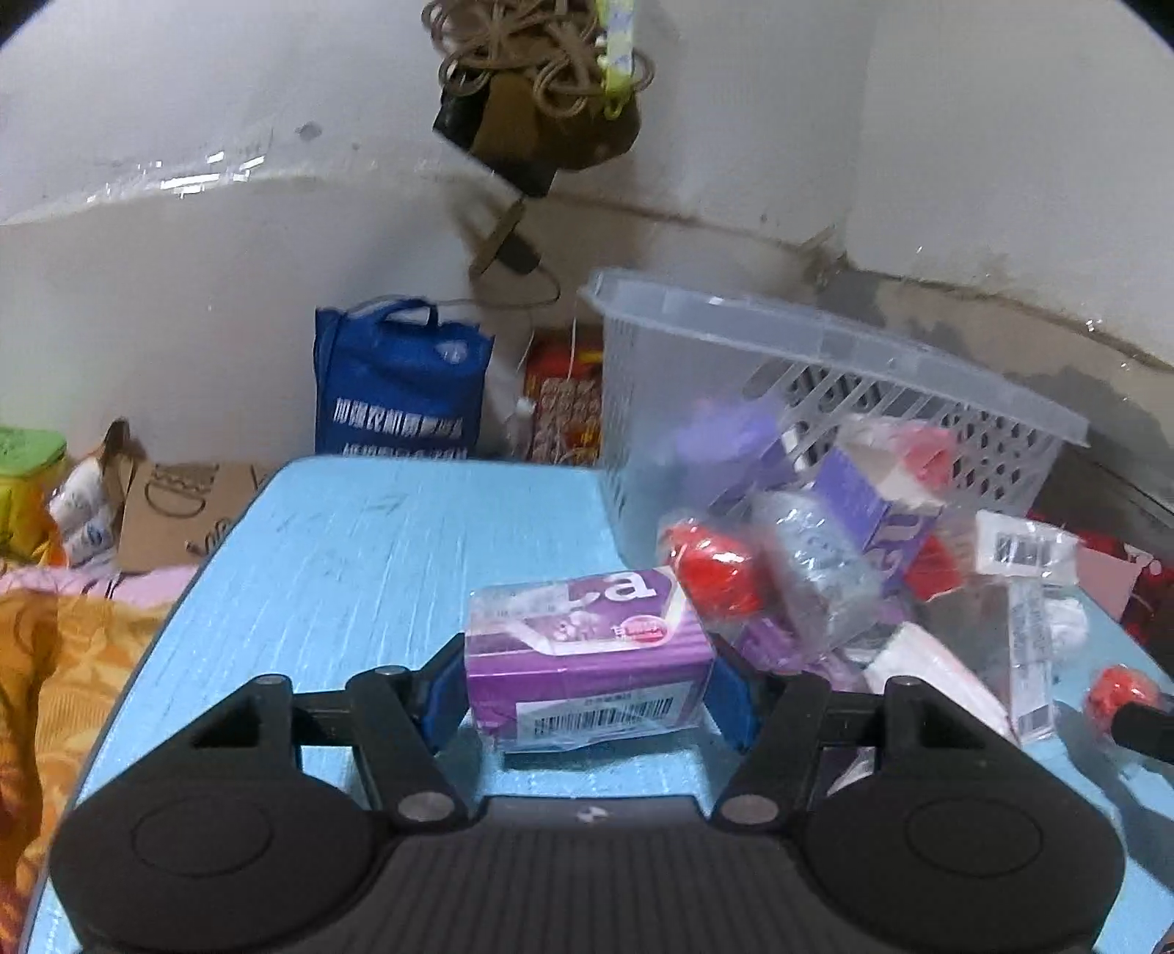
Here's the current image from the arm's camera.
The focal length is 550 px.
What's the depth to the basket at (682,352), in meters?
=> 0.190 meters or so.
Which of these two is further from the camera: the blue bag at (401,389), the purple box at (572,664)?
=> It's the blue bag.
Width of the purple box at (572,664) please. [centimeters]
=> Maybe 5.9 centimeters.
